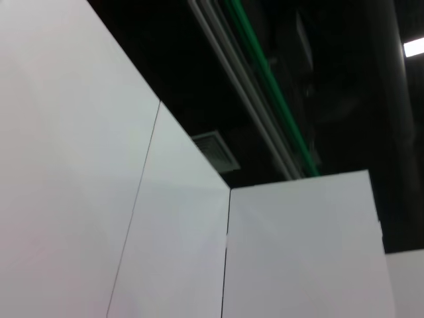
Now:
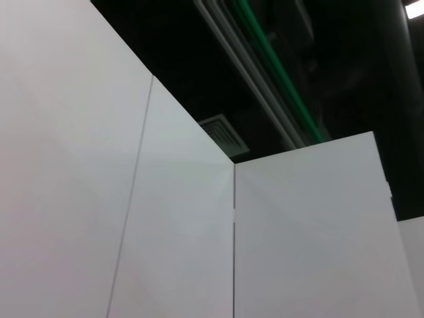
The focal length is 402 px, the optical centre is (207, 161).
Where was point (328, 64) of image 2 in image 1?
[325, 92]
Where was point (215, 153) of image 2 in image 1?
[213, 179]
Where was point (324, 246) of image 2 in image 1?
[313, 283]
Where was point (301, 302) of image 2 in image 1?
out of view
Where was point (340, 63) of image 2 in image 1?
[336, 92]
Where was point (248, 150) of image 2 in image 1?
[239, 167]
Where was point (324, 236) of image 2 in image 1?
[314, 273]
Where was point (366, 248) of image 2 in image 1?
[354, 289]
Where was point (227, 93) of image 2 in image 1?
[223, 111]
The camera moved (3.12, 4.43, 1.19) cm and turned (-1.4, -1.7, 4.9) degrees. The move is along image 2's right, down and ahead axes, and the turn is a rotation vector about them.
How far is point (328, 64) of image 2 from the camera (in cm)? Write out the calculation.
Same point in image 1: (325, 92)
Lens distortion: small
Corrected for the turn = (325, 92) rotated by (1.4, 1.7, -4.9) degrees = (332, 71)
Parallax in y = 71 - 64 = 7 px, too small to triangulate
Estimated depth ≈ 335.8 cm
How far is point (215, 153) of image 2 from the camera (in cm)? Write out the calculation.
Same point in image 1: (213, 179)
Lens distortion: small
Corrected for the turn = (213, 179) rotated by (1.4, 1.7, -4.9) degrees = (226, 168)
Parallax in y = 168 - 153 = 15 px
Pixels from centre = 168 - 161 = 7 px
Depth = (focal length · move down - pixels from centre · move ahead) / parallax = (402 · 4.43 - 7 · 1.19) / 15 = (1780.86 - 8.33) / 15 = 1772.53 / 15 = 118.2 cm
